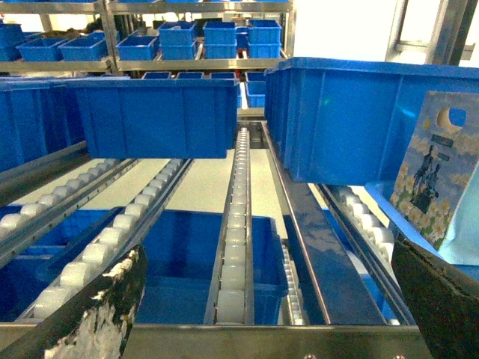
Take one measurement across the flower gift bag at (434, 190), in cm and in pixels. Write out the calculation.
Real size ≈ 16.0 cm
Edge pixels: (434, 92), (434, 247)
Size in pixels = 247 − 92 = 155 px
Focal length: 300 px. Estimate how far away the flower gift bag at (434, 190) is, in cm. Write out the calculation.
Distance = focal length × real size / size in pixels = 300 × 16.0 / 155 = 31.0 cm
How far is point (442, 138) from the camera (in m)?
0.296
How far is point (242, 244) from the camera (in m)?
0.340
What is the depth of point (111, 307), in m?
0.077
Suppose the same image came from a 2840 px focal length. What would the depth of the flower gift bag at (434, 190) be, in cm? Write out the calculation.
Distance = focal length × real size / size in pixels = 2840 × 16.0 / 155 = 293.2 cm
